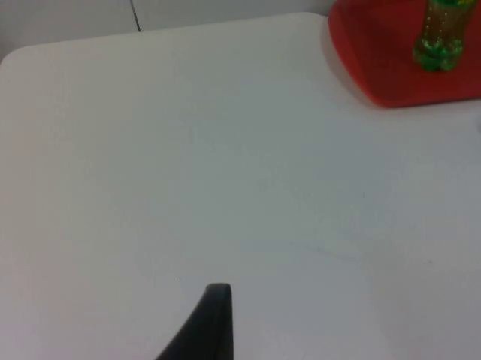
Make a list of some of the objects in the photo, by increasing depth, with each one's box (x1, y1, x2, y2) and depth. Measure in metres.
- green plastic bottle: [413, 0, 477, 71], 0.589 m
- red tray: [329, 0, 481, 107], 0.677 m

